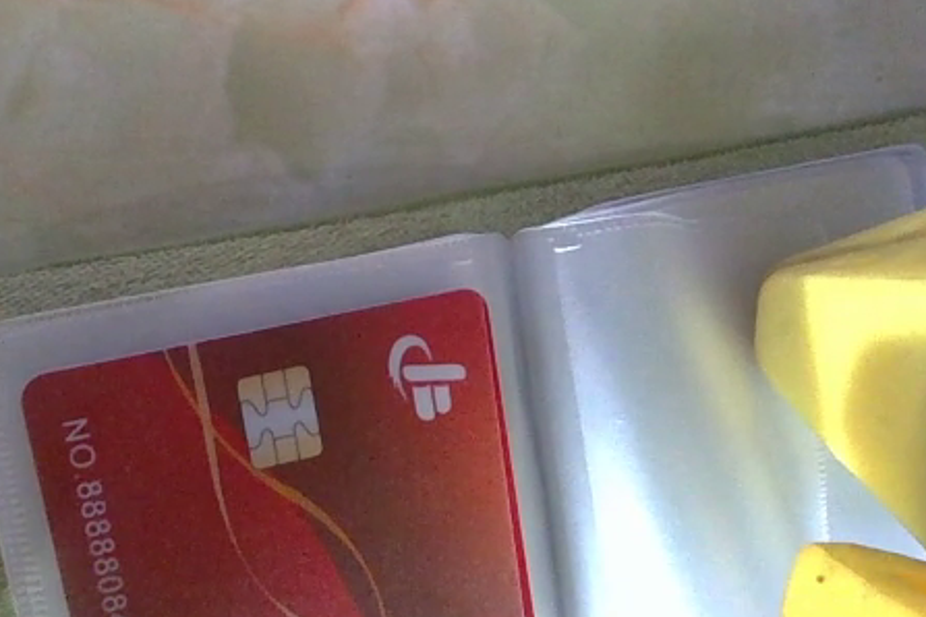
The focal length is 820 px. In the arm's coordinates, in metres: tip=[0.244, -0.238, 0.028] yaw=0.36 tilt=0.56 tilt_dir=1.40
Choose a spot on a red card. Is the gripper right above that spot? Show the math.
Red card: at (282, 502)
Where the gripper would land: (353, 506)
Error right in the picture ~ -0.009 m
Error up in the picture ~ 0.001 m
Picture right, in the arm's axes = (cos(yaw), sin(yaw)) = (cos(0.36), sin(0.36)) = (0.936, 0.352)
Picture up, in the arm's axes = (-sin(yaw), cos(yaw)) = (-0.352, 0.936)
Move = error right * picture right + error up * picture up = -0.009 * (0.936, 0.352) + 0.001 * (-0.352, 0.936) = (-0.009, -0.002) m
Target = tip + move = (0.244, -0.238) + (-0.009, -0.002) = (0.235, -0.240) m
Length of the move = sqrt((-0.009)**2 + (-0.002)**2) = 0.009 m
Lined up (within 0.02 m)? 0.009 < 0.02, so yes
